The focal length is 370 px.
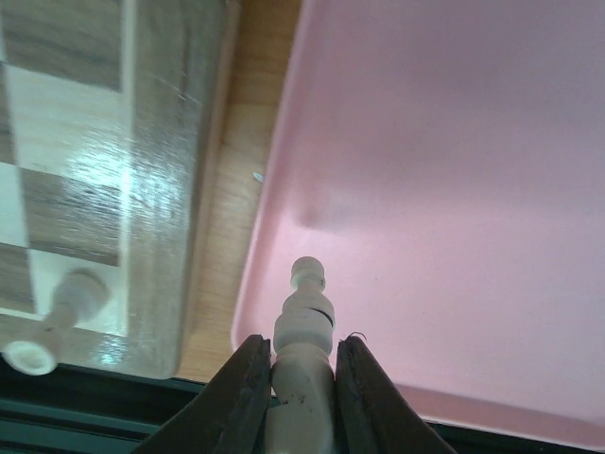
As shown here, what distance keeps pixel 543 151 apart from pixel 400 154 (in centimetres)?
5.0

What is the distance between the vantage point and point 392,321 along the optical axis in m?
0.17

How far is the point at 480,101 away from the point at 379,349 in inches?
4.48

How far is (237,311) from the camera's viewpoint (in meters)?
0.15

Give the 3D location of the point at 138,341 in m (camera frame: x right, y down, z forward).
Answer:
(-0.064, 0.045, 0.144)

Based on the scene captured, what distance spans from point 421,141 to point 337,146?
2.9 cm

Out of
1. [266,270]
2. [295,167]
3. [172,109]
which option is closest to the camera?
[172,109]

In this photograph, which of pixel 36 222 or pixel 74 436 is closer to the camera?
pixel 36 222

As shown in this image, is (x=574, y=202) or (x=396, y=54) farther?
(x=574, y=202)

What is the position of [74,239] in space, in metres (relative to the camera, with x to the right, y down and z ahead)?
(-0.077, 0.004, 0.123)

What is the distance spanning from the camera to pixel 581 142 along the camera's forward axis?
0.413 ft

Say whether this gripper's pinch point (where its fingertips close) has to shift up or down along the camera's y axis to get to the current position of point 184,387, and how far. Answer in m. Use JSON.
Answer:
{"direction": "down", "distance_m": 0.056}

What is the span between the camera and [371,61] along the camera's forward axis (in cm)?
11.4

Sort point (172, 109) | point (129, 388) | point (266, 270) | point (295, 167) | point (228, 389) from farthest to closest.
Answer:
point (129, 388) > point (266, 270) > point (295, 167) > point (172, 109) > point (228, 389)

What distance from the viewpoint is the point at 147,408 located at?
206 millimetres

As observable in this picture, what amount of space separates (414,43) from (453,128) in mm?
30

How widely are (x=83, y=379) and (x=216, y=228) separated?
13.9cm

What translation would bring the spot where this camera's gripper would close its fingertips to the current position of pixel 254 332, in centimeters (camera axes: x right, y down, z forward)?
(-2.3, 1.4, 7.0)

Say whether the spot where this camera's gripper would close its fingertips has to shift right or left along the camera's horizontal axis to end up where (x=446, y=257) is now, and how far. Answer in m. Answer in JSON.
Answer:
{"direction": "right", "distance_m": 0.057}

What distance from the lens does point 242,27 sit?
0.375 ft

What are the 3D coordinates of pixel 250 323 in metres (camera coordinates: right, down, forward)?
(-0.023, 0.042, 0.161)

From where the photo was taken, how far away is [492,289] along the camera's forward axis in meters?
0.16

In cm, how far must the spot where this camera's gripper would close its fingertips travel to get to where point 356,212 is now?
6.2

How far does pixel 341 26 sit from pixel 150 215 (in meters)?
0.08

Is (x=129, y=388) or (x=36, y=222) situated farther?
(x=129, y=388)

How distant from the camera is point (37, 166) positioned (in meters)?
0.11

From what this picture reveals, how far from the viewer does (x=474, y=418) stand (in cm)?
18.3
